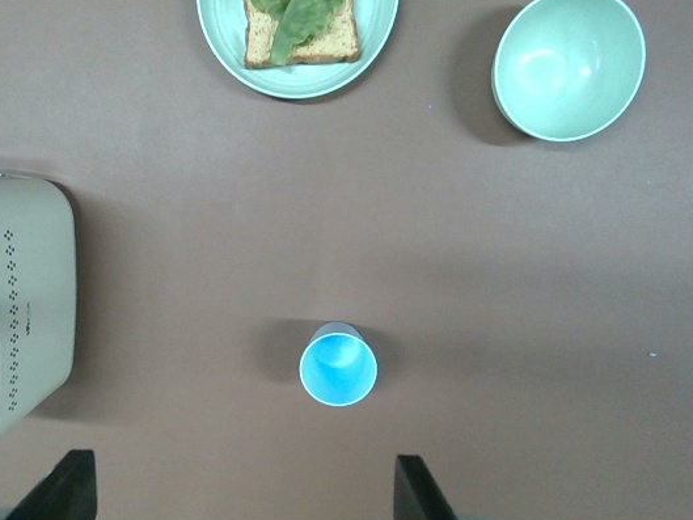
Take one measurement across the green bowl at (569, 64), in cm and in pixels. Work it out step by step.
True size ≈ 13.3 cm
Edges: (505, 31), (634, 96)
Apparent size = √((634 − 505)² + (96 − 31)²) = 144 px
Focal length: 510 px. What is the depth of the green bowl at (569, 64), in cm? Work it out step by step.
Distance = focal length × true size / apparent size = 510 × 13.3 / 144 = 47.1 cm
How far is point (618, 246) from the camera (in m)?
0.548
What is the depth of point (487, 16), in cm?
50.8
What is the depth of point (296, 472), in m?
0.623
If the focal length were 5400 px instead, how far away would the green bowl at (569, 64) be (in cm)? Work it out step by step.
Distance = focal length × true size / apparent size = 5400 × 13.3 / 144 = 498.8 cm
